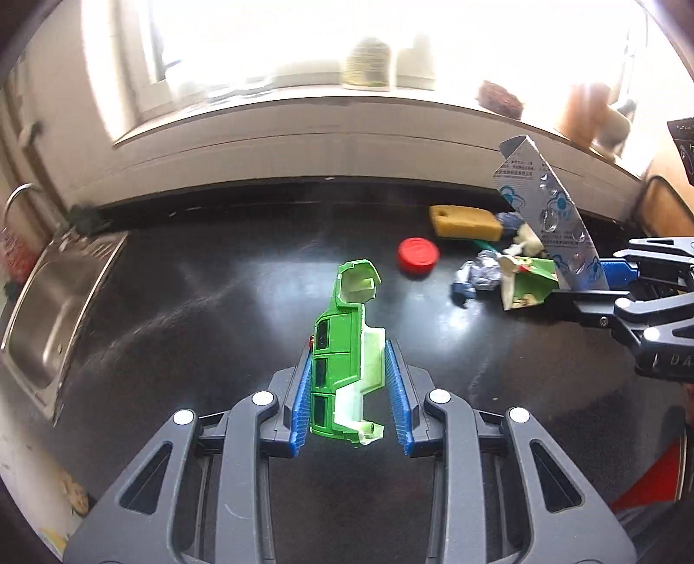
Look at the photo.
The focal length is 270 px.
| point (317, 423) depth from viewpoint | 0.093 m |
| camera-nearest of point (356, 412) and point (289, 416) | point (289, 416) |
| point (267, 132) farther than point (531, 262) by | 0.047 m |
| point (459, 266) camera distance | 0.340 m |
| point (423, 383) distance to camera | 0.090 m |
